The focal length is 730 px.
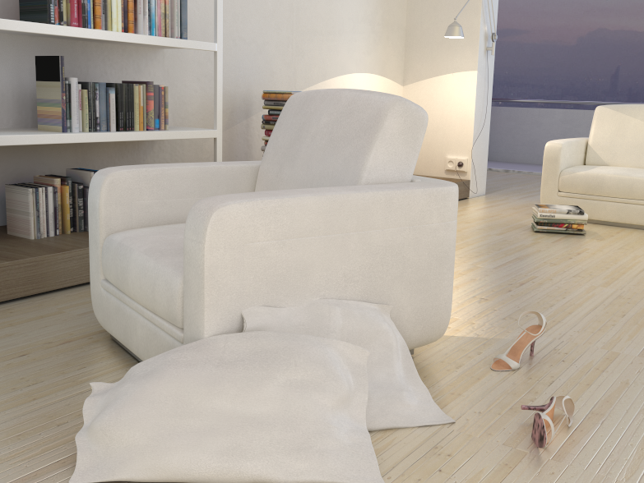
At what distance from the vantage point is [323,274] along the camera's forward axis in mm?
1977

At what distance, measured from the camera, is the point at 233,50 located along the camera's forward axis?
469cm

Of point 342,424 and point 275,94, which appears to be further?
point 275,94

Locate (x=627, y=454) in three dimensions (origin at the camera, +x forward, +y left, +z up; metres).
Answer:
(1.76, -0.74, -0.52)

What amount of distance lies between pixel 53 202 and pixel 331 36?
9.49 feet

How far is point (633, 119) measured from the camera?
5.46 metres

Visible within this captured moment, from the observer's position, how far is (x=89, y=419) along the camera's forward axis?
5.69ft

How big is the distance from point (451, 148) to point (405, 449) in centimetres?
482

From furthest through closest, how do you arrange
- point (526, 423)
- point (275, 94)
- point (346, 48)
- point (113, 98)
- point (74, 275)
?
point (346, 48)
point (275, 94)
point (113, 98)
point (74, 275)
point (526, 423)

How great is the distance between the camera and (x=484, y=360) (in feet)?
7.79

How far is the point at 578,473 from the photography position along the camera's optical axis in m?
1.66

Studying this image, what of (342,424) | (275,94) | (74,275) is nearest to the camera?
(342,424)

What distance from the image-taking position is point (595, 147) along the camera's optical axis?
18.3ft

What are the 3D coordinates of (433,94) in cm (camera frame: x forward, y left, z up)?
(633, -98, 129)

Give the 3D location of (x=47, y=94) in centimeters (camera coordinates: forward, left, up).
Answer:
(335, 125, 67)

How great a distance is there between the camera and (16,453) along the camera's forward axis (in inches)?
67.3

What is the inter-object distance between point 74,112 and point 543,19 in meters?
10.7

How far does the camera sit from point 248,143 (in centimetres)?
493

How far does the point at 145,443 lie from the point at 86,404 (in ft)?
0.82

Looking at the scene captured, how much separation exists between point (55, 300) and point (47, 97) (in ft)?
3.29

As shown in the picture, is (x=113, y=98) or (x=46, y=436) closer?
(x=46, y=436)

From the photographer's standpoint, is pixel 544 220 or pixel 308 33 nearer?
pixel 544 220

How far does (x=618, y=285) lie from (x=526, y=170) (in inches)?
217
